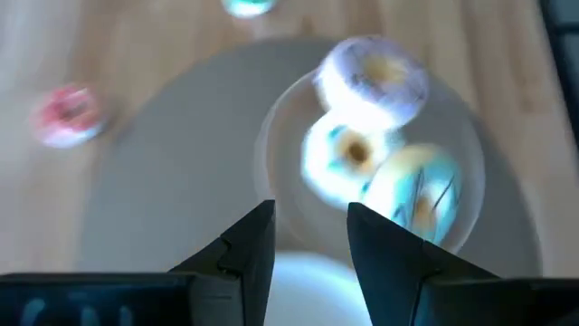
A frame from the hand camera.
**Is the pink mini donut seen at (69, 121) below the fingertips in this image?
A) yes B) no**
B

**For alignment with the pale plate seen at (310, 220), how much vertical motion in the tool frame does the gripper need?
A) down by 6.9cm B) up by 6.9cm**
A

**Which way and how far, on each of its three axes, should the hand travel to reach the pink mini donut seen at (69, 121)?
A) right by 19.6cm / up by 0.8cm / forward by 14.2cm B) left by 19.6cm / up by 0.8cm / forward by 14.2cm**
B

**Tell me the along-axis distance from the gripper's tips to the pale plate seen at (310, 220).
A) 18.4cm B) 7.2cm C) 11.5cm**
C

